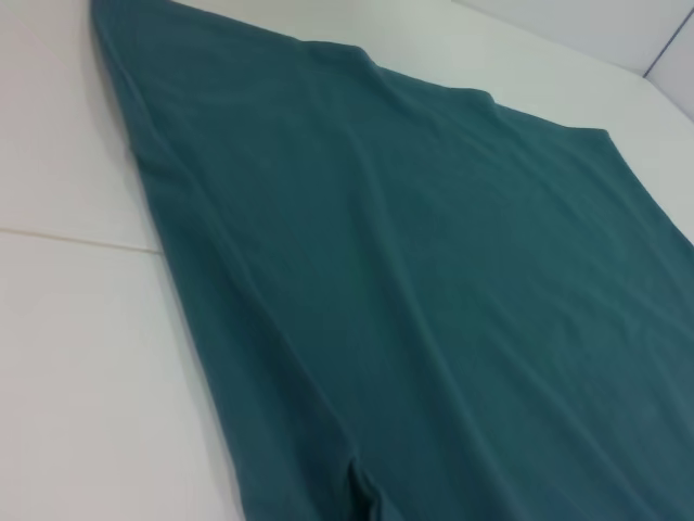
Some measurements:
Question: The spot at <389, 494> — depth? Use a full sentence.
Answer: From the lens, the spot at <389, 494> is about 265 mm away.

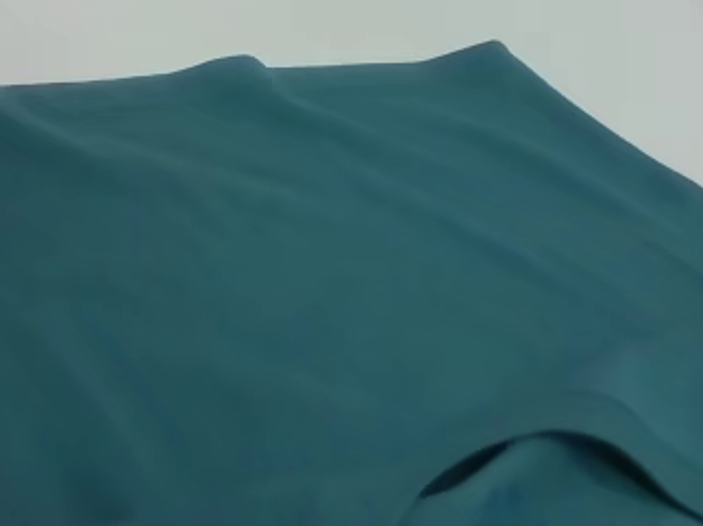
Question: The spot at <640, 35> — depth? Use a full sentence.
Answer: From the lens, the spot at <640, 35> is about 813 mm away.

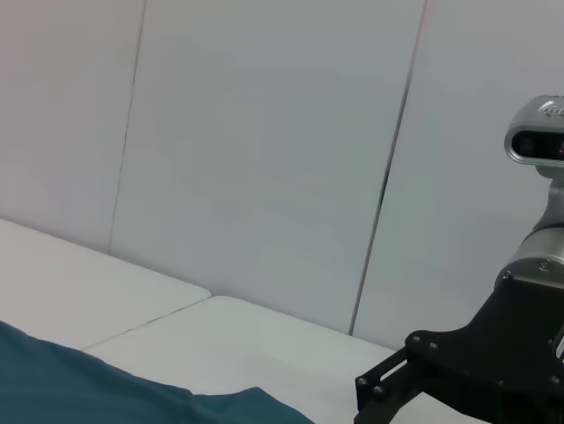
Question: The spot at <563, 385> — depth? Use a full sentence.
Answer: From the lens, the spot at <563, 385> is about 390 mm away.

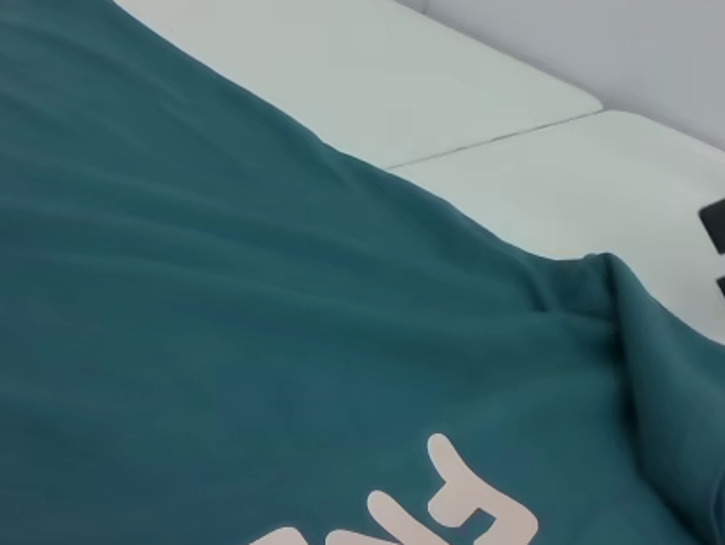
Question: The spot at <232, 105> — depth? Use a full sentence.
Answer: From the lens, the spot at <232, 105> is about 603 mm away.

